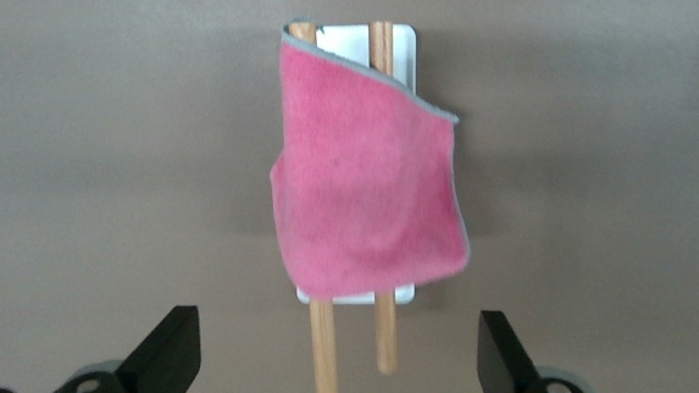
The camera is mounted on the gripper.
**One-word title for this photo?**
Cloth

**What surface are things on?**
A plain, greyish-brown surface

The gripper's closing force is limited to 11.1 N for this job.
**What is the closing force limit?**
The closing force limit is 11.1 N.

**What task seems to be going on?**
Possibly picking up or moving a pink cloth

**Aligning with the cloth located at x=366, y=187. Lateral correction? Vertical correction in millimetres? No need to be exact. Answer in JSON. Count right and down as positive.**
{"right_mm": 8, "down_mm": -33}

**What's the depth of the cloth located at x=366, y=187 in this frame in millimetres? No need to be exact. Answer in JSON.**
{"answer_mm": 282}

